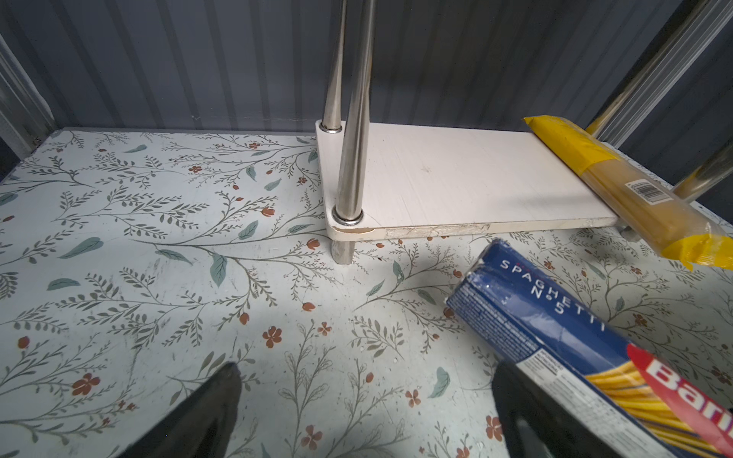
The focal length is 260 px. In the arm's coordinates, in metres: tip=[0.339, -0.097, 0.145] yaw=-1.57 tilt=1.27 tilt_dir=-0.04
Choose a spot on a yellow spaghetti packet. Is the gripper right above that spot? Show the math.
Yellow spaghetti packet: at (599, 163)
Going straight down, the gripper lands at: (341, 444)
Gap right in the image ≈ 0.329 m
Gap up in the image ≈ 0.276 m
Image right, in the arm's axes = (cos(yaw), sin(yaw)) = (cos(-1.57), sin(-1.57)) = (0.001, -1.000)
Image up, in the arm's axes = (-sin(yaw), cos(yaw)) = (1.000, 0.001)
Move = gap right × image right + gap up × image up = 0.329 × (0.001, -1.000) + 0.276 × (1.000, 0.001) = (0.276, -0.329) m
Goal = tip + move = (0.339, -0.097) + (0.276, -0.329) = (0.615, -0.426) m
Length of the move = √(0.276² + (-0.329)²) = 0.429 m
Lined up (within 0.02 m)? 0.429 ≥ 0.02, so no
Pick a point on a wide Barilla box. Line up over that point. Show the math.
Wide Barilla box: at (645, 411)
Going straight down, the gripper lands at: (341, 444)
Gap right in the image ≈ 0.161 m
Gap up in the image ≈ 0.002 m
Image right, in the arm's axes = (cos(yaw), sin(yaw)) = (cos(-1.57), sin(-1.57)) = (0.001, -1.000)
Image up, in the arm's axes = (-sin(yaw), cos(yaw)) = (1.000, 0.001)
Move = gap right × image right + gap up × image up = 0.161 × (0.001, -1.000) + 0.002 × (1.000, 0.001) = (0.002, -0.161) m
Goal = tip + move = (0.339, -0.097) + (0.002, -0.161) = (0.341, -0.258) m
Length of the move = √(0.002² + (-0.161)²) = 0.161 m
Lined up to begin with (within 0.02 m)? 0.161 ≥ 0.02, so no
